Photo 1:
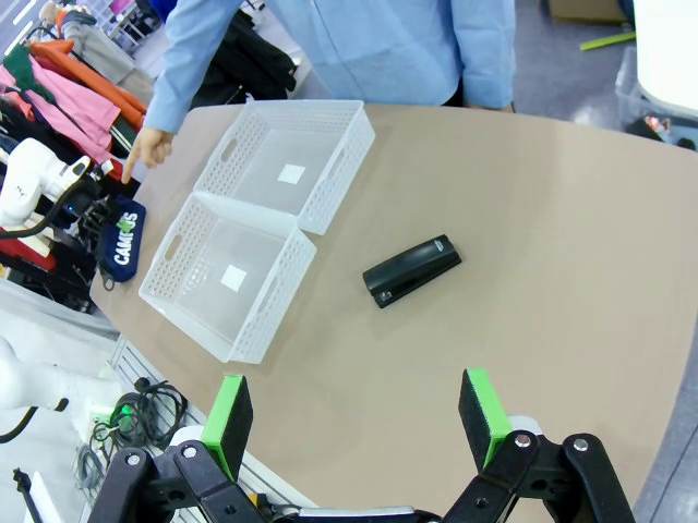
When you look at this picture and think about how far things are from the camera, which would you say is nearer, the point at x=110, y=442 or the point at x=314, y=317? the point at x=314, y=317
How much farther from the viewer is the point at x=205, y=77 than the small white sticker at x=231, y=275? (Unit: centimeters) 145.2 centimetres
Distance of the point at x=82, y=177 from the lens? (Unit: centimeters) 72.6 centimetres
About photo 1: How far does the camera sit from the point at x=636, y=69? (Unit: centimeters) 124.9 centimetres
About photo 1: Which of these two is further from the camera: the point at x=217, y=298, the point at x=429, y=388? the point at x=217, y=298
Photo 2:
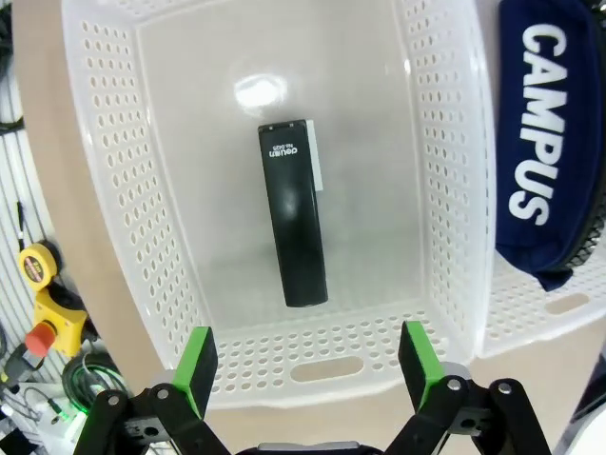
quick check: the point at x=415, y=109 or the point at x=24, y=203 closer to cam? the point at x=415, y=109
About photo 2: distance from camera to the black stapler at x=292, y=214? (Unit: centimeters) 20.8 centimetres
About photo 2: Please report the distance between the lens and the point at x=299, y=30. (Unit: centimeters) 20.7 centimetres
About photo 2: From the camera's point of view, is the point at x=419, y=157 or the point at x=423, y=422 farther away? the point at x=419, y=157
